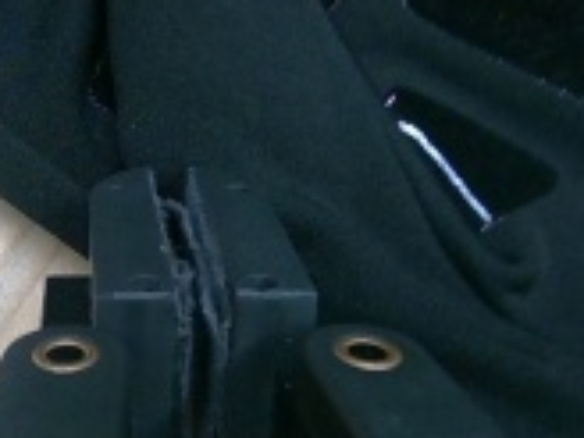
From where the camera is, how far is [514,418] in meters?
0.114

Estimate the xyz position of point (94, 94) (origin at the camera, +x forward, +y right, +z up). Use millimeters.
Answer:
(110, -29, 18)

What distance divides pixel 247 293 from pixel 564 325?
62 millimetres

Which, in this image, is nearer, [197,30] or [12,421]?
[12,421]

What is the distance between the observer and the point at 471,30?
0.465ft

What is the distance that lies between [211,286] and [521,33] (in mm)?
85

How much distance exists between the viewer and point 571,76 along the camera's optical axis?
0.145m

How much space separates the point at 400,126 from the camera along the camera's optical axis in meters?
0.129

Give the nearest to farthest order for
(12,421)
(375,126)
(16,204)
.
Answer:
1. (12,421)
2. (16,204)
3. (375,126)

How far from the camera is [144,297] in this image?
0.077m

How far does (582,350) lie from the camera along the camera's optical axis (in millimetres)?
122

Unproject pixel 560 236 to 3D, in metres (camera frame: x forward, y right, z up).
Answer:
(0.131, 0.040, -0.003)

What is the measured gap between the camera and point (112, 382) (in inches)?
2.66

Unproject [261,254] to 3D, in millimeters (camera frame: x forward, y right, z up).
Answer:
(86, -4, -4)

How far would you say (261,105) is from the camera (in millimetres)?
117

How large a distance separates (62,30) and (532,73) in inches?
3.11

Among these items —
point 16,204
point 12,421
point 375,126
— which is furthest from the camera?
point 375,126

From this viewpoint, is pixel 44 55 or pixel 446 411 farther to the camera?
pixel 44 55

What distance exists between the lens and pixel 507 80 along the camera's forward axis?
0.459 ft

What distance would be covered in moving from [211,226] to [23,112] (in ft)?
0.110

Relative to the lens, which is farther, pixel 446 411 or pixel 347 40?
pixel 347 40

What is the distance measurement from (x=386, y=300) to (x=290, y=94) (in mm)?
34

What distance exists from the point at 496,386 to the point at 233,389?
0.047 metres
